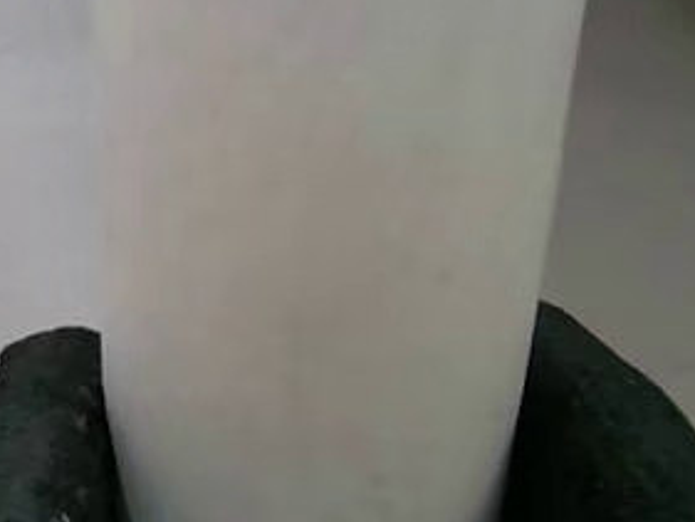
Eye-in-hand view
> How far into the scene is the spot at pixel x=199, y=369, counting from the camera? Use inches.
approximately 2.6 in
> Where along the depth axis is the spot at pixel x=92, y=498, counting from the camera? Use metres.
approximately 0.067 m
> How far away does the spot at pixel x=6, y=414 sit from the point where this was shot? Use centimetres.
approximately 7.0 cm
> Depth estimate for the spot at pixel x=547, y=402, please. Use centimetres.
approximately 7.6 cm
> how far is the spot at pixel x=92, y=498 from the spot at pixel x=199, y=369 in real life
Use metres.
approximately 0.012 m
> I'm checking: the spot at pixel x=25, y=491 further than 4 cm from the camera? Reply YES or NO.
YES
